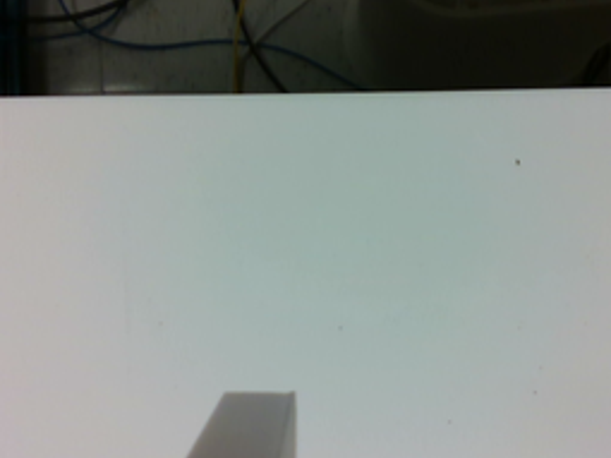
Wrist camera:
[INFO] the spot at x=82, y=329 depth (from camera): 305 mm
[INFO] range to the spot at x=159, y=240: 304 mm
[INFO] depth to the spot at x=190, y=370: 304 mm
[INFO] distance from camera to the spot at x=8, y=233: 306 mm
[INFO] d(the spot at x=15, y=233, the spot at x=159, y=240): 58 mm
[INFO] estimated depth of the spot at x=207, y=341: 304 mm
